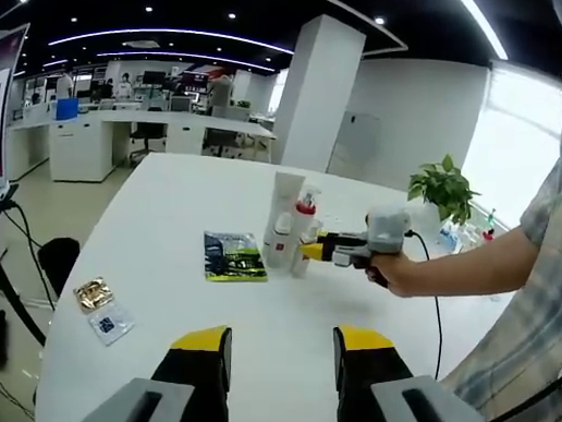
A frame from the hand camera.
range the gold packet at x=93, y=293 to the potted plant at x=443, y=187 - 1.24 m
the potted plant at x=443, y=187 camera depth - 0.86 m
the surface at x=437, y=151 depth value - 2.20 m
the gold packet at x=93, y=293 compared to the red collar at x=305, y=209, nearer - The gold packet
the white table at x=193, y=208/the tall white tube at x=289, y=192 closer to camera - The tall white tube
